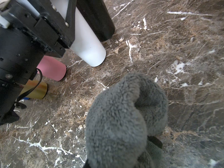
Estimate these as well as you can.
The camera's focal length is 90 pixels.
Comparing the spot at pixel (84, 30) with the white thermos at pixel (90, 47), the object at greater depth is the white thermos at pixel (90, 47).
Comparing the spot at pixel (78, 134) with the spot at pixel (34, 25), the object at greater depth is the spot at pixel (78, 134).
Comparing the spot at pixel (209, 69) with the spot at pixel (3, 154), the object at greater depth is the spot at pixel (3, 154).
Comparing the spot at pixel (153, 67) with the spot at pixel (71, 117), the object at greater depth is the spot at pixel (71, 117).
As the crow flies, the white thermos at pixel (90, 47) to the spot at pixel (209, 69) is 0.233 m.
